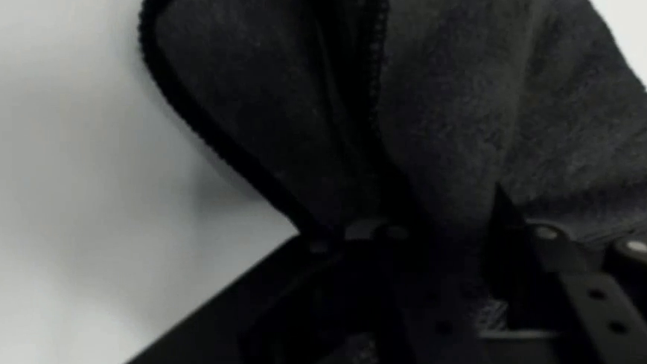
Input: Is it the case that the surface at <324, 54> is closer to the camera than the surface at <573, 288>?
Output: No.
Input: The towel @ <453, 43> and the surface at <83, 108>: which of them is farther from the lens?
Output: Looks like the surface at <83, 108>.
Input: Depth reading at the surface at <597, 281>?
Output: 10.2 cm, roughly.
